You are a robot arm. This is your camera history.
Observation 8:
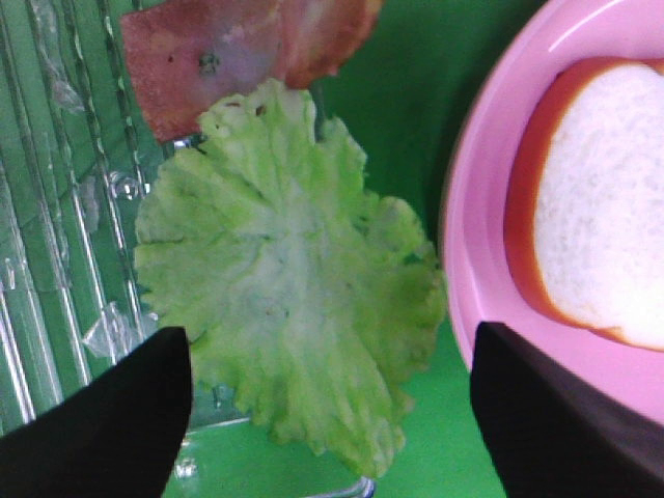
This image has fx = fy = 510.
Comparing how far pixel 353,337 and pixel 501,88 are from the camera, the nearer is pixel 353,337.
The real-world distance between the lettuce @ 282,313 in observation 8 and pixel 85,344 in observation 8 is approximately 74 mm.
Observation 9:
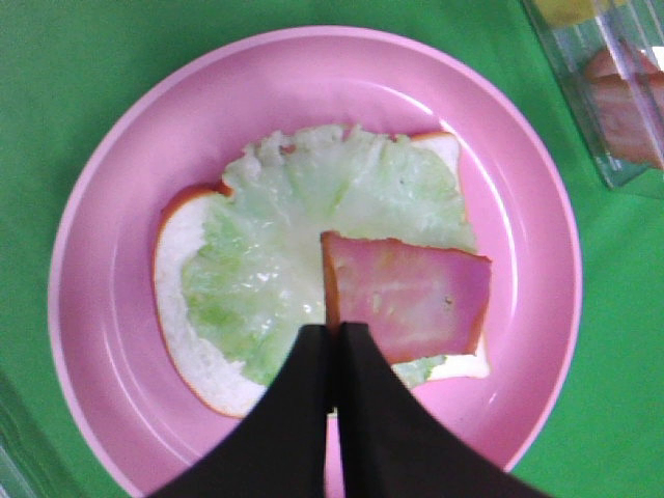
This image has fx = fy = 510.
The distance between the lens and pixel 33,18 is 194 mm.
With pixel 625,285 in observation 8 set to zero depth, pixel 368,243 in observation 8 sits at -54 mm.
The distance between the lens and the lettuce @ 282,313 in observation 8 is 165 mm.
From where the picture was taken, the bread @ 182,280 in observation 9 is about 189 mm away.
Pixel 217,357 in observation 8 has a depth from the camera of 182 mm.
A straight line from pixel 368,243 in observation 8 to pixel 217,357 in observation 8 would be 87 mm long.
